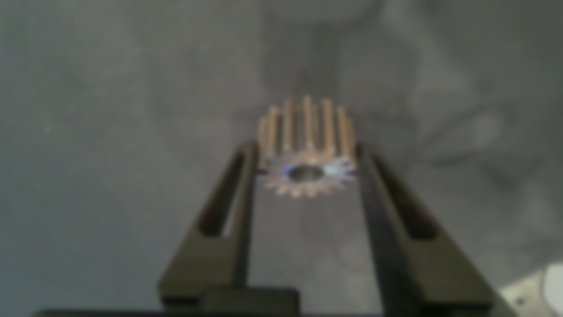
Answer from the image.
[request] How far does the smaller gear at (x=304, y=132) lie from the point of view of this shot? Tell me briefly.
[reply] I'd say 11.5 centimeters.
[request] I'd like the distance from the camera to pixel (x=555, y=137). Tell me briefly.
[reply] About 16.7 centimeters from the camera.
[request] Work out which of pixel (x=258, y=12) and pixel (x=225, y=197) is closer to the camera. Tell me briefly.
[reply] The closer one is pixel (x=225, y=197).
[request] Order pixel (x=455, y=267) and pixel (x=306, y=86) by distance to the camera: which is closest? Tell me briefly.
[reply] Pixel (x=455, y=267), by the look of it.
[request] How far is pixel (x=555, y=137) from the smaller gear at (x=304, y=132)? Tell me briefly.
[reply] Approximately 15.8 centimeters.
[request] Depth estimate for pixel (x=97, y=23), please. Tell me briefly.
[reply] 15.2 centimeters from the camera.
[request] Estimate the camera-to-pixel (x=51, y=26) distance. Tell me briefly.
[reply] It's 15.4 centimeters away.
